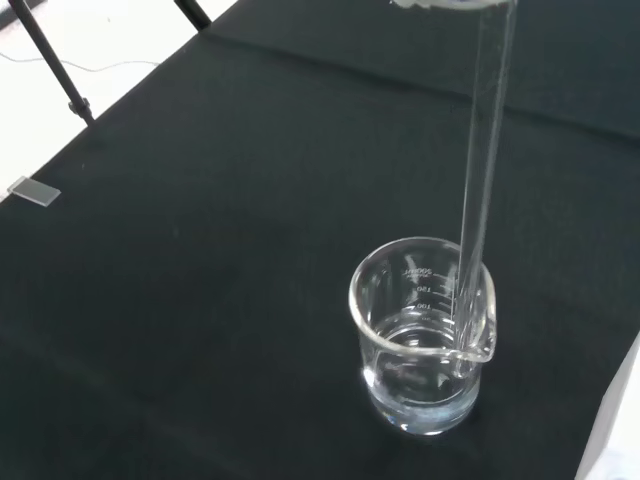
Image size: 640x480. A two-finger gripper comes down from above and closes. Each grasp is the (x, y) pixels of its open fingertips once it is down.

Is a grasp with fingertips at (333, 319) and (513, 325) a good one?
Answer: Yes

